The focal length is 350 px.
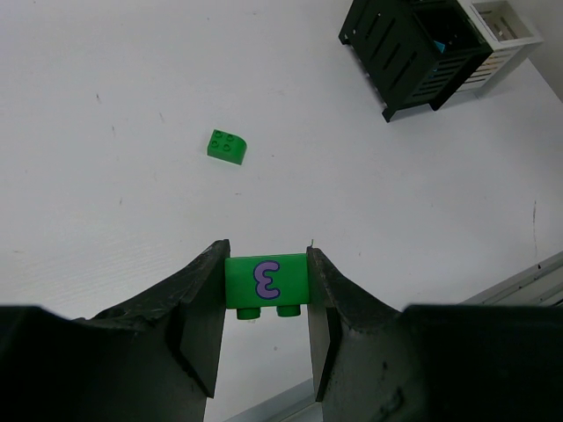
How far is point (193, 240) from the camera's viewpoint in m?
0.416

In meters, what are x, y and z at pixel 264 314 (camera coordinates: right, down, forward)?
(-0.020, 0.116, 0.402)

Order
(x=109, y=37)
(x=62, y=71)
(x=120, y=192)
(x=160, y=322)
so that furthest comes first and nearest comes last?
1. (x=109, y=37)
2. (x=62, y=71)
3. (x=120, y=192)
4. (x=160, y=322)

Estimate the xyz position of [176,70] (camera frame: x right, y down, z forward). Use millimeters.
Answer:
(-154, -210, 503)

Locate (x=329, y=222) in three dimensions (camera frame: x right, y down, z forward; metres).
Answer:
(0.064, 0.011, 0.463)

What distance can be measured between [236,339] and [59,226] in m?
0.239

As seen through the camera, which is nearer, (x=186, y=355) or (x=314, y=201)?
(x=186, y=355)

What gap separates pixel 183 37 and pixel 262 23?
0.137m

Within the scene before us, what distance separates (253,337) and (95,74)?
16.17 inches

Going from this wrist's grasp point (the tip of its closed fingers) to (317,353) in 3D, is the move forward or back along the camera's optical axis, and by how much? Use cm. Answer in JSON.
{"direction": "back", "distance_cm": 4.9}

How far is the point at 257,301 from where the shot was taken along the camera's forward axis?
0.131 meters

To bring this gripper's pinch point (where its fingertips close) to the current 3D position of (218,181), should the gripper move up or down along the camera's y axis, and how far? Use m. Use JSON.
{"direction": "up", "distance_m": 0.059}

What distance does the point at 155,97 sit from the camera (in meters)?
0.479

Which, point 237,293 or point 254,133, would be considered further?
point 254,133

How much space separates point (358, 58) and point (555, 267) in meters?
0.455

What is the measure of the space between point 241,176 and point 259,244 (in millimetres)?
97

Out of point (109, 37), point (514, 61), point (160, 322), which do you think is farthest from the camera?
point (514, 61)

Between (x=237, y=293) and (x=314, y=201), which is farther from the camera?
(x=314, y=201)

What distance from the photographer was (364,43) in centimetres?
54.2

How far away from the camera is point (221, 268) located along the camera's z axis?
0.126m

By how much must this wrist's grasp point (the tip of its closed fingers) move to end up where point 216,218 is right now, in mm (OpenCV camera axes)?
(-75, -11, 283)

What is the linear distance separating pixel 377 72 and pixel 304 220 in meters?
0.270

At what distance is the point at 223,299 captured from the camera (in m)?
0.130

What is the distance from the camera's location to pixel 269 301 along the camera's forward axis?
13.1cm

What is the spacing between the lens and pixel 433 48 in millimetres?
438

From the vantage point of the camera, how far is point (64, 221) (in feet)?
1.291

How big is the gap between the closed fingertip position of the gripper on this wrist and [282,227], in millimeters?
297
